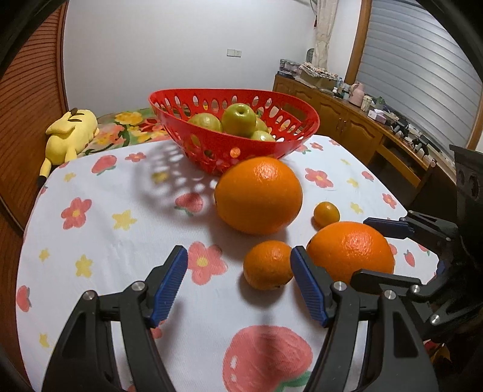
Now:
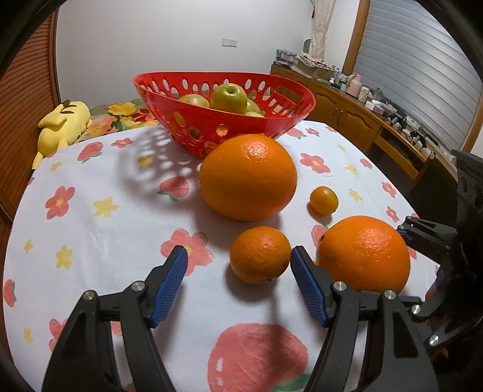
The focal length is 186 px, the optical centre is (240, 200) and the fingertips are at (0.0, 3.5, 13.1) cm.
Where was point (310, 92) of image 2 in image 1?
[314, 111]
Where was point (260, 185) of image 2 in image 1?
[271, 204]
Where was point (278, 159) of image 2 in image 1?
[286, 181]
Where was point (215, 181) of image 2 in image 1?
[230, 201]
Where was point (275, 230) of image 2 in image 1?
[283, 244]
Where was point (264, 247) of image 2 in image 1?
[274, 258]
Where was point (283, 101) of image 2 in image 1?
[288, 119]
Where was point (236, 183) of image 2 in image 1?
[249, 203]
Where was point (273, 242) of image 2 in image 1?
[282, 254]
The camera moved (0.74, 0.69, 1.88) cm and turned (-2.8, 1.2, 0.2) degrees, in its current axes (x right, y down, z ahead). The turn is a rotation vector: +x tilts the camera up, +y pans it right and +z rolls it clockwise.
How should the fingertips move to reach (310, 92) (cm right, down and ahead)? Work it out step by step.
Same point in image 1: (314, 111)
Lens distortion: too large to triangulate
Estimated depth ≈ 21.9 cm
Right of the camera ≈ 10.0 cm
Down from the camera ≈ -15.4 cm
From the fingertips = (right, down, depth) − fingertips = (10.0, -15.4, 21.9) − (0.0, 3.5, 13.1) = (10.0, -18.9, 8.8) cm
Between the fingers? no
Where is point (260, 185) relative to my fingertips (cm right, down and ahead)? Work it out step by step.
Same point in image 1: (271, 204)
Lens distortion: small
With the camera's turn undone = (271, 204) rotated by (2.8, -1.2, -0.2) degrees = (267, 195)
Disparity in y = 195 − 185 = 10 px
Pixels from centre = 195 − 200 = -5 px
Depth = (focal length × move down − pixels from centre × move ahead) / disparity = (186 × 0.69 − (-5) × 1.88) / 10 = (128.34 − (-9.4)) / 10 = 137.74 / 10 = 13.8 cm
Right of the camera = (x − centre x) × depth / focal length = (260 − 240) × 13.8 / 186 = 1.5 cm
Down from the camera = (y − centre y) × depth / focal length = (185 − 200) × 13.8 / 186 = -1.1 cm
From the fingertips = (right, down, depth) − fingertips = (1.5, -1.1, 13.8) − (0.0, 3.5, 13.1) = (1.5, -4.6, 0.7) cm
Between the fingers? no
